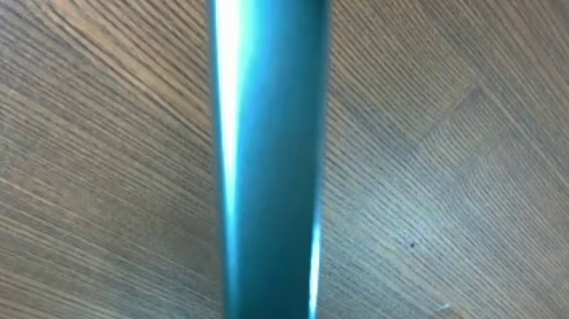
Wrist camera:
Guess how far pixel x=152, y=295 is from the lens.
Approx. 23.4 cm.
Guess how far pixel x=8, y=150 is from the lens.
Approx. 18.8 cm.
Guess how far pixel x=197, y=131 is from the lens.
Approx. 21.1 cm.
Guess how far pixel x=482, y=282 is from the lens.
Approx. 31.4 cm.
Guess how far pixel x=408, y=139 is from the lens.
Approx. 25.0 cm.
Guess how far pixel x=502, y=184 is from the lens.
Approx. 28.5 cm.
